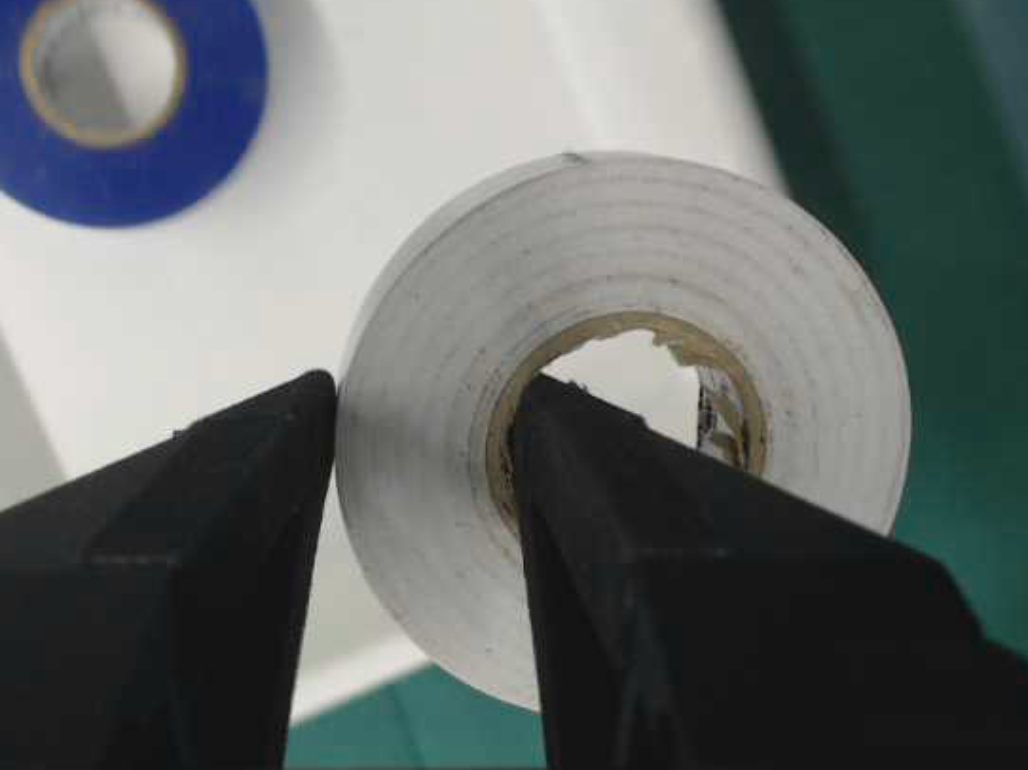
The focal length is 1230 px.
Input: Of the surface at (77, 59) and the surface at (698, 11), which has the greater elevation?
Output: The surface at (698, 11).
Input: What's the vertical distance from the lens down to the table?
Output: 0.299 m.
